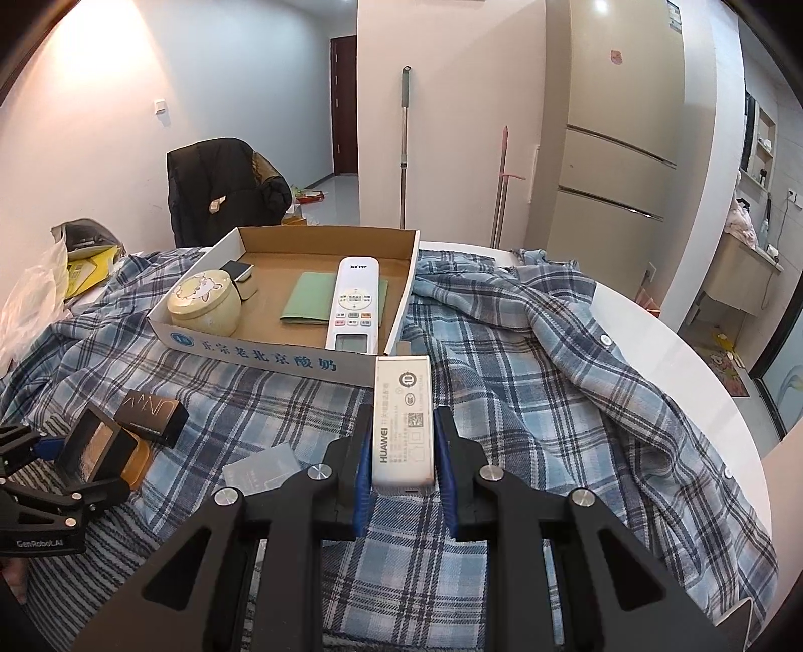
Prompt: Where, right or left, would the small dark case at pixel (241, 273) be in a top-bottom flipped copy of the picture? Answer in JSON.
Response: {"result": "left"}

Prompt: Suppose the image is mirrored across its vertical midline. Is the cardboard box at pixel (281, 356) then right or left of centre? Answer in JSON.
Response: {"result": "right"}

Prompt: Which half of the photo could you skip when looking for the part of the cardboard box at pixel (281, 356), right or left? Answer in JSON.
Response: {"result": "right"}

